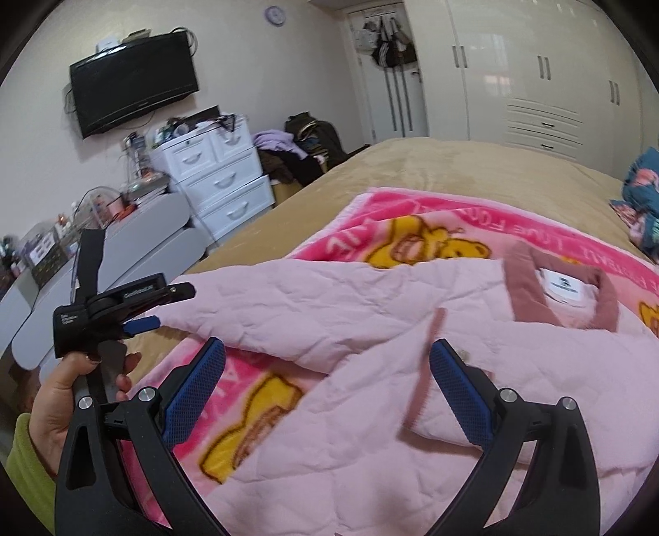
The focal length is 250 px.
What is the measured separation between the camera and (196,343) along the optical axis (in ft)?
1.15

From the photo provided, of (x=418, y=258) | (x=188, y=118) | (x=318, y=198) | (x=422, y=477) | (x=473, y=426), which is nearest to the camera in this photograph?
(x=473, y=426)

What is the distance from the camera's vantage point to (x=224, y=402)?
0.27m

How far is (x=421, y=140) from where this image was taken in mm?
1229

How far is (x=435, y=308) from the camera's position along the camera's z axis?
10.78 inches

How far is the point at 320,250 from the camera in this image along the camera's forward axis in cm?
45.7

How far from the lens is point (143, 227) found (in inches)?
36.04

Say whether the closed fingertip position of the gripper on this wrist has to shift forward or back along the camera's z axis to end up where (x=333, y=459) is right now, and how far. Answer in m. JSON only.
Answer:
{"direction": "forward", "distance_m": 0.056}

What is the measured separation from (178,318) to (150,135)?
1.35 m

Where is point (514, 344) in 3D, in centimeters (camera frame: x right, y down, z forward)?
(19.7, 7.7, 20.6)

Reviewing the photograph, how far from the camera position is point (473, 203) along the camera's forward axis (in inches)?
20.25

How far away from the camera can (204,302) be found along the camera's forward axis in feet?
1.24

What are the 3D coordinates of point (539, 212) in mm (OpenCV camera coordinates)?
(581, -162, 498)

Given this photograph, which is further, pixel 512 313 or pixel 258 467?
pixel 512 313

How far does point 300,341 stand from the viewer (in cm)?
28.2

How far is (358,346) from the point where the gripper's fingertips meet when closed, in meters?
0.16

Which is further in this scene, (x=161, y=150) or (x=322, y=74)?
(x=322, y=74)

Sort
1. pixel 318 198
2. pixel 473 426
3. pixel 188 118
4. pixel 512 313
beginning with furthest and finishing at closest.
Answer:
1. pixel 188 118
2. pixel 318 198
3. pixel 512 313
4. pixel 473 426

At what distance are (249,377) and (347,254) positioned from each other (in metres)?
0.27

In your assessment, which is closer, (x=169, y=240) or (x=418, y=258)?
(x=418, y=258)

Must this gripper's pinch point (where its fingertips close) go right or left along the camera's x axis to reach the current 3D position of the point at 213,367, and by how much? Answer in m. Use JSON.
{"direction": "left", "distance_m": 0.051}

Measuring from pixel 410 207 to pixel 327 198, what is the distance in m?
0.27

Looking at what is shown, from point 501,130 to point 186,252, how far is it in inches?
102.08

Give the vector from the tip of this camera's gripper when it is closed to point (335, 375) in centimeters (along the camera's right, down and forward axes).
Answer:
(0.8, 7.8, 13.2)

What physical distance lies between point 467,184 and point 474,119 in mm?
1745

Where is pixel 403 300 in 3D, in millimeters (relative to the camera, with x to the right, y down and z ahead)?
(98, 38, 319)

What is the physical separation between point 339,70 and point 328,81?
325 mm
